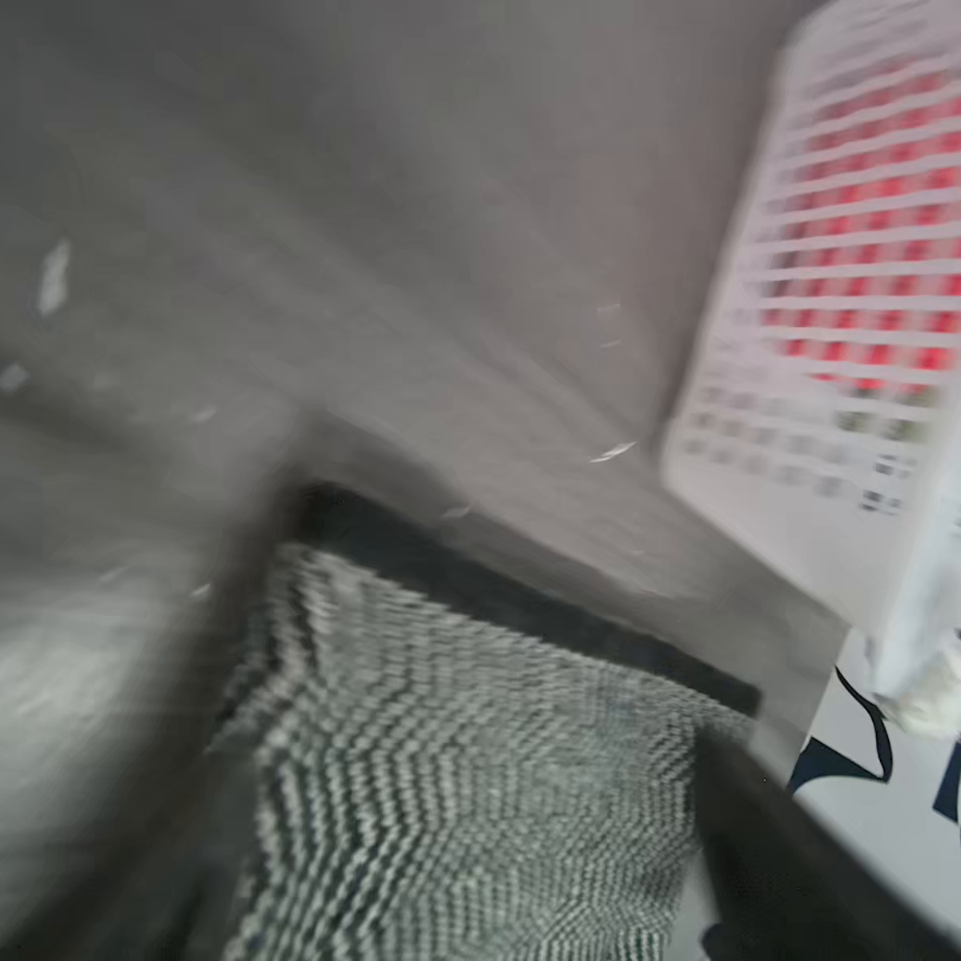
The side-to-side move that centers the gripper on the basket at (765, 516) is 4.4 in to the right.
The approach-axis offset between the TCP and the basket at (765, 516) is 4.2 in.
